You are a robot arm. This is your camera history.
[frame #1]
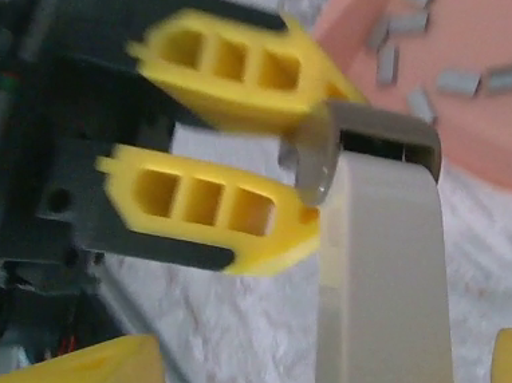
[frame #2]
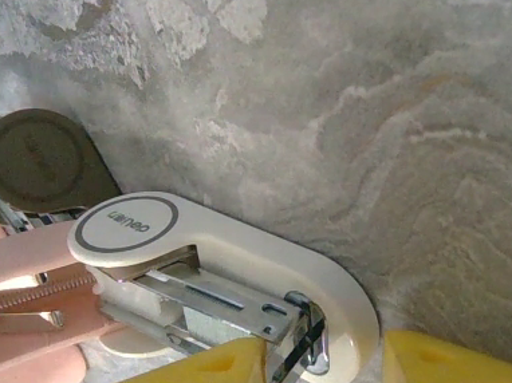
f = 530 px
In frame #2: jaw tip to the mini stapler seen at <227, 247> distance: 0.028 meters
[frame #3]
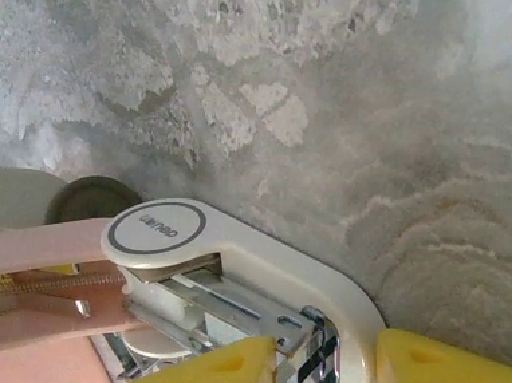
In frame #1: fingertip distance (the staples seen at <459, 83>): 0.243 meters
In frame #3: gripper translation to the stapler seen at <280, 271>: 0.009 meters to the left, 0.009 meters up, 0.014 meters forward
